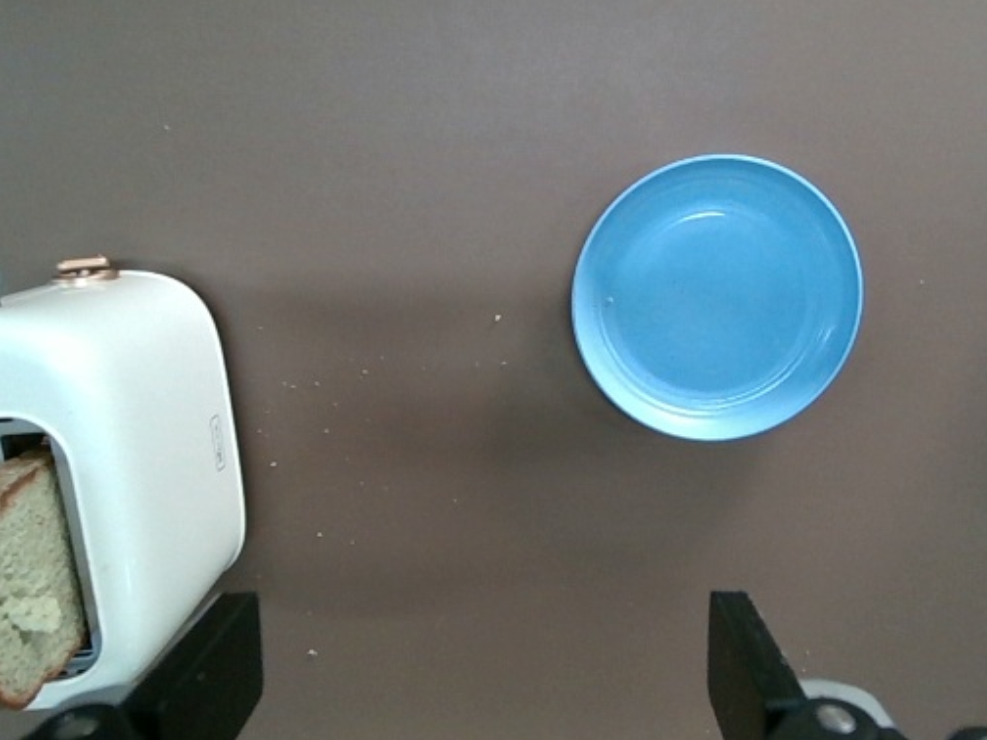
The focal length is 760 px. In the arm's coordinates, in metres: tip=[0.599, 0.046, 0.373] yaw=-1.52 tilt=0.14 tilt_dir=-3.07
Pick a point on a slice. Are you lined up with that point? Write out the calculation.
Slice: pixel (4, 611)
Spot straight below the gripper: (518, 283)
Error right in the picture ≈ -0.238 m
Error up in the picture ≈ -0.111 m
Picture right, in the arm's axes = (cos(yaw), sin(yaw)) = (cos(-1.52), sin(-1.52)) = (0.051, -0.999)
Picture up, in the arm's axes = (-sin(yaw), cos(yaw)) = (0.999, 0.051)
Move = error right · picture right + error up · picture up = -0.238 · (0.051, -0.999) + (-0.111) · (0.999, 0.051) = (-0.123, 0.232) m
New position = tip + move = (0.599, 0.046) + (-0.123, 0.232) = (0.476, 0.278) m
Distance to move = √((-0.123)² + 0.232²) = 0.263 m
Lined up (within 0.02 m)? 0.263 ≥ 0.02, so no
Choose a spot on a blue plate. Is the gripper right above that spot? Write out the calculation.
Blue plate: pixel (717, 288)
Spot straight below the gripper: (518, 283)
Error right in the picture ≈ 0.139 m
Error up in the picture ≈ -0.004 m
Picture right, in the arm's axes = (cos(yaw), sin(yaw)) = (cos(-1.52), sin(-1.52)) = (0.051, -0.999)
Picture up, in the arm's axes = (-sin(yaw), cos(yaw)) = (0.999, 0.051)
Move = error right · picture right + error up · picture up = 0.139 · (0.051, -0.999) + (-0.004) · (0.999, 0.051) = (0.003, -0.139) m
New position = tip + move = (0.599, 0.046) + (0.003, -0.139) = (0.602, -0.093) m
Distance to move = √(0.003² + (-0.139)²) = 0.139 m
Lined up (within 0.02 m)? 0.139 ≥ 0.02, so no
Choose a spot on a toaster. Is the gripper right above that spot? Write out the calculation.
Toaster: pixel (94, 363)
Spot straight below the gripper: (518, 283)
Error right in the picture ≈ -0.217 m
Error up in the picture ≈ -0.010 m
Picture right, in the arm's axes = (cos(yaw), sin(yaw)) = (cos(-1.52), sin(-1.52)) = (0.051, -0.999)
Picture up, in the arm's axes = (-sin(yaw), cos(yaw)) = (0.999, 0.051)
Move = error right · picture right + error up · picture up = -0.217 · (0.051, -0.999) + (-0.010) · (0.999, 0.051) = (-0.021, 0.216) m
New position = tip + move = (0.599, 0.046) + (-0.021, 0.216) = (0.578, 0.262) m
Distance to move = √((-0.021)² + 0.216²) = 0.217 m
Lined up (within 0.02 m)? 0.217 ≥ 0.02, so no
